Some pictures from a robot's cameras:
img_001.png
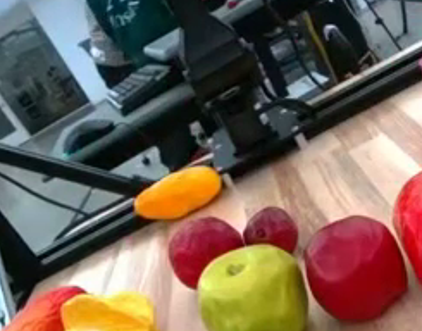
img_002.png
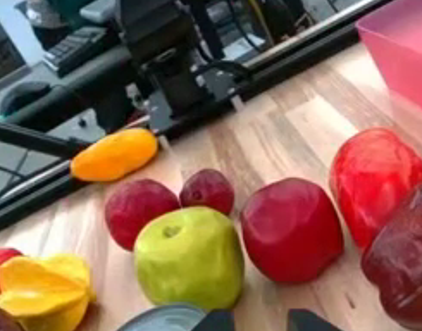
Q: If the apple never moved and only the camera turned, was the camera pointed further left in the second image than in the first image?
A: no
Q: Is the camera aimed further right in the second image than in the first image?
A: yes
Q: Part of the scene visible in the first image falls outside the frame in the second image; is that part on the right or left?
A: left
